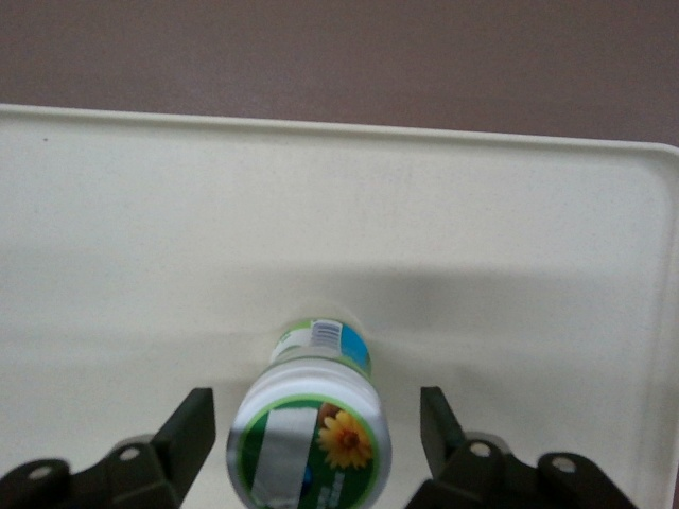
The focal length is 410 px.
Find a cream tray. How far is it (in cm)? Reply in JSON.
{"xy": [509, 265], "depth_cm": 21.0}
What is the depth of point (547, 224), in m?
0.208
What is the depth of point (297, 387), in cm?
12.9
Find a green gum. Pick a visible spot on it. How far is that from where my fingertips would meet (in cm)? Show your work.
Where the fingertips would meet: pixel (318, 395), depth ≈ 15.5 cm
Green gum: pixel (310, 452), depth ≈ 13.1 cm
Ahead = object depth − fingertip depth = 13.1 − 15.5 = -2.4 cm
Right of the fingertips ≈ -0.1 cm
Down from the fingertips ≈ 1.0 cm
Straight-line distance = √(ahead² + right² + down²) = √((-2.4)² + (-0.1)² + 1.0²) = 2.6 cm
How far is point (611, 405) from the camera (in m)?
0.218
